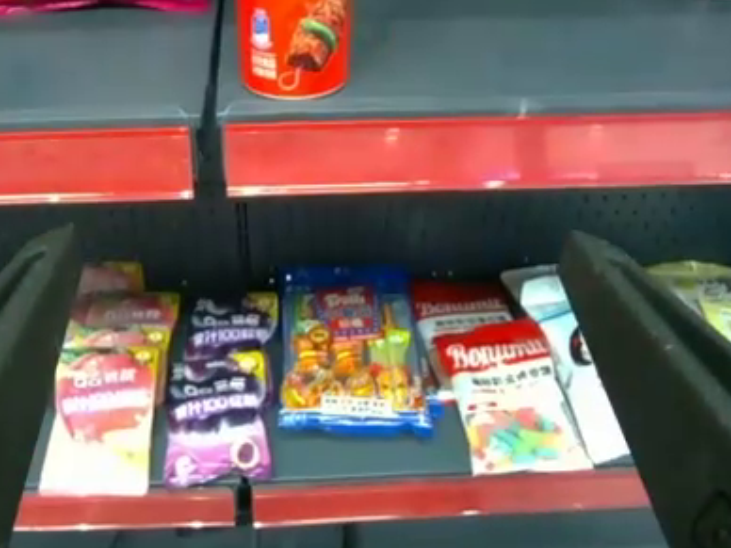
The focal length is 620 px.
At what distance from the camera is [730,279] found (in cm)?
86.7

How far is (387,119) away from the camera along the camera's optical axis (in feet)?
1.100

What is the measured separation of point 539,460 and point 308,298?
308 mm

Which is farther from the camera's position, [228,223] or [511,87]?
[228,223]

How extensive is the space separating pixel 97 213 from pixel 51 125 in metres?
0.405

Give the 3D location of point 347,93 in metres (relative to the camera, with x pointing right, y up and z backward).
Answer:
(-0.010, 0.102, -0.349)

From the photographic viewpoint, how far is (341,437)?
644 millimetres

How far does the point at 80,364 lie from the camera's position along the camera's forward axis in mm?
639

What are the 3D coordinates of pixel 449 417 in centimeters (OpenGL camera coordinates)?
(9.2, -15.7, -68.0)

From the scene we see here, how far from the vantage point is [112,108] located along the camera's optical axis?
32.7 centimetres

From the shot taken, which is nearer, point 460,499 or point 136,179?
point 136,179

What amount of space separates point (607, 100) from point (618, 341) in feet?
0.930

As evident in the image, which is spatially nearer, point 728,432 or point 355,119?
point 728,432

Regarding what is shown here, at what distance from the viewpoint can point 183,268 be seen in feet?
2.525

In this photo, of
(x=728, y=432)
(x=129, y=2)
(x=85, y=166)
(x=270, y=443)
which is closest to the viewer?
(x=728, y=432)

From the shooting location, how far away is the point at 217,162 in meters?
0.340

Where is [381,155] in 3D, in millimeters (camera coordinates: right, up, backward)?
(9, 65, -341)

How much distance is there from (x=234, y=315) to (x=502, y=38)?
0.454 metres

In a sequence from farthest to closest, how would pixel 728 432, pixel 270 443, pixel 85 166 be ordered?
pixel 270 443
pixel 85 166
pixel 728 432

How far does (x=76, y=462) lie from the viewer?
1.912 ft

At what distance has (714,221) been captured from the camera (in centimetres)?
86.1

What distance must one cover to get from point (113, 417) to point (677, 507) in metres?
0.608

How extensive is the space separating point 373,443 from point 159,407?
236 mm
